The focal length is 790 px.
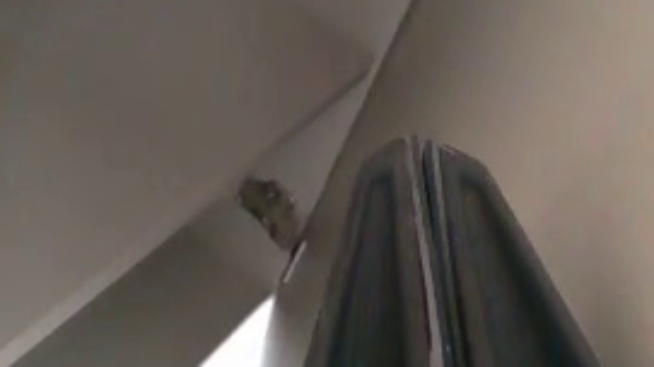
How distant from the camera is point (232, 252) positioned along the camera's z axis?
2.319ft

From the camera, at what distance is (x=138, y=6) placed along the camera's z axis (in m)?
0.487

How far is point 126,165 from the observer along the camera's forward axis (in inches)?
16.16

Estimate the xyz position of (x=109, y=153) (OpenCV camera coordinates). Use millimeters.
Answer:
(-112, -16, 413)

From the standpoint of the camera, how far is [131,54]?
18.13 inches

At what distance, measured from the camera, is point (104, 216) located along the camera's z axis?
38.7cm

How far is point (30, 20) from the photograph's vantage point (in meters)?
0.454

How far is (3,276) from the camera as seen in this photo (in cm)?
35.1

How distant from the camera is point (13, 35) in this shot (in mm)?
443

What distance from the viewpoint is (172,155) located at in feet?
1.393

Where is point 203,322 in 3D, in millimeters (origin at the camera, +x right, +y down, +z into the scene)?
(-105, 118, 676)
